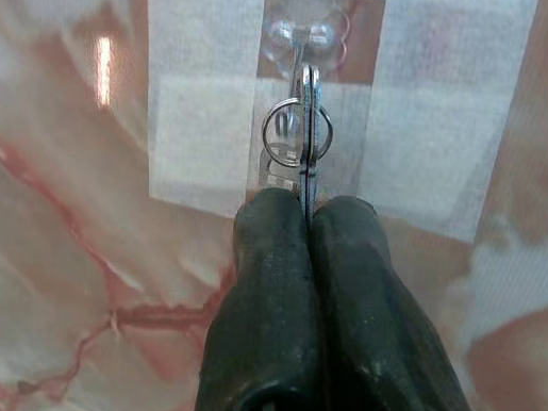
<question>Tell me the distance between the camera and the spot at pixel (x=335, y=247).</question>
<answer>8.2 cm</answer>
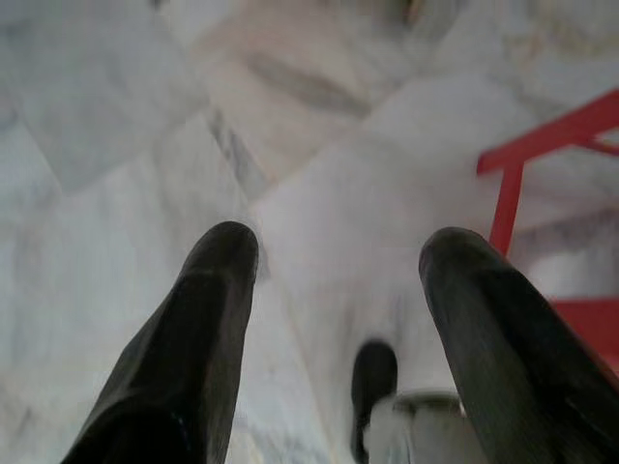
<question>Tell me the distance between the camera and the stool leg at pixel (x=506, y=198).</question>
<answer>54.9 cm</answer>
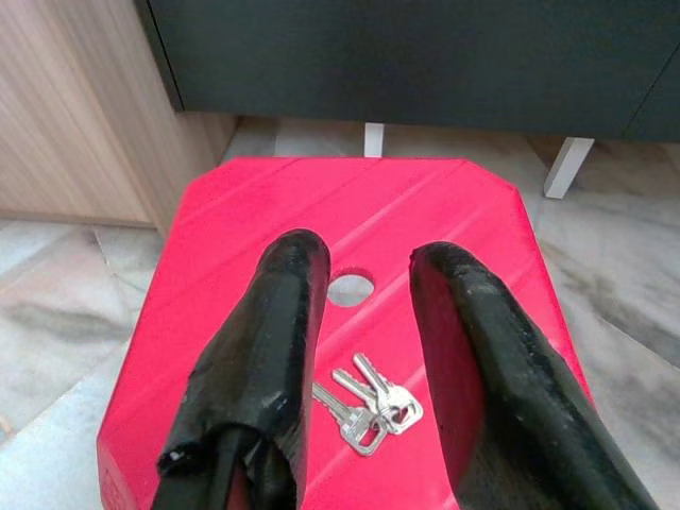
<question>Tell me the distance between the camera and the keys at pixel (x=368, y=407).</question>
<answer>22.1 cm</answer>
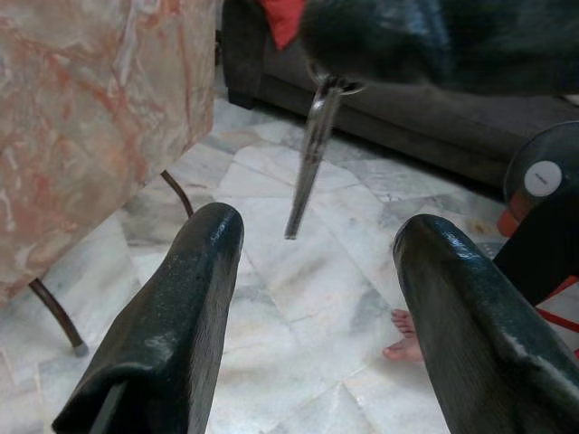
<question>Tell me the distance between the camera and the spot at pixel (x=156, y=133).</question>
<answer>85.7 cm</answer>
